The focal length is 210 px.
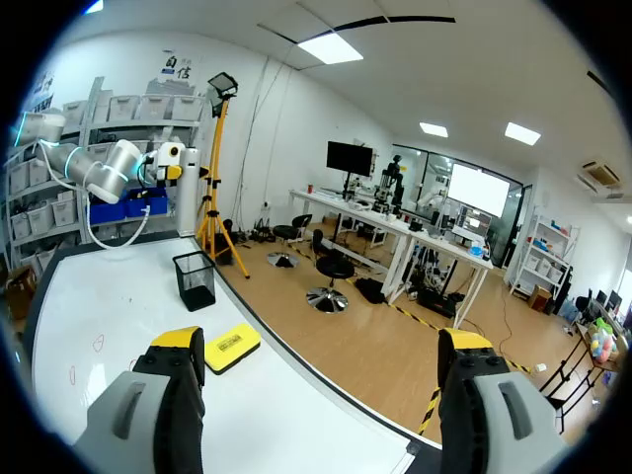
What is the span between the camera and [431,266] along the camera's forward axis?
261.2cm

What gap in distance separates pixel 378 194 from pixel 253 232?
222.1 centimetres

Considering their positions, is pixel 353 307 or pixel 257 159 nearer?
pixel 353 307

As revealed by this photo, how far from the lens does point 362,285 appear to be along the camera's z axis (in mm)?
2098

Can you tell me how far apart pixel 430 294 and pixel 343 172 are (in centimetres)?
300.0

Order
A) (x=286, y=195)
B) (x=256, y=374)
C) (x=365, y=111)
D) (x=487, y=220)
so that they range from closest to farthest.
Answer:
(x=256, y=374) → (x=487, y=220) → (x=286, y=195) → (x=365, y=111)

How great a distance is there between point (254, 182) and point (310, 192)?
0.864 m

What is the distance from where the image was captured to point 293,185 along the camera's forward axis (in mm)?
3317

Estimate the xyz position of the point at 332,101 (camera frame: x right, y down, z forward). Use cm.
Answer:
(20.1, -260.0, 321.7)

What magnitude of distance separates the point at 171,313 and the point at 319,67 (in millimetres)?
3449

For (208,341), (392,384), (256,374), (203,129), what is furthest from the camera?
(203,129)

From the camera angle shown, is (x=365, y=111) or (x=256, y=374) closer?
(x=256, y=374)

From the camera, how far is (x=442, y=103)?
7.834 feet

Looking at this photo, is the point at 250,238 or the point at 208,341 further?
the point at 250,238

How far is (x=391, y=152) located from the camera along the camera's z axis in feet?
17.993

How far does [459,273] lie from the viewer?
10.403 feet

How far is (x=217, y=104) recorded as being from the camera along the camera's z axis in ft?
5.212

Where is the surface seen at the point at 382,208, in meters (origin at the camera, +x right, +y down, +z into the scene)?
(0.770, -0.415, 2.521)

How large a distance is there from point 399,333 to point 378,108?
13.483 feet

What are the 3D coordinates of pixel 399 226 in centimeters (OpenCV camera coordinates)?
(70.7, -13.8, 179.4)

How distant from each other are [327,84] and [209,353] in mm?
4010

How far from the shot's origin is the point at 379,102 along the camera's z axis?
3.260 m

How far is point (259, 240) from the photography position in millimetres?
2752
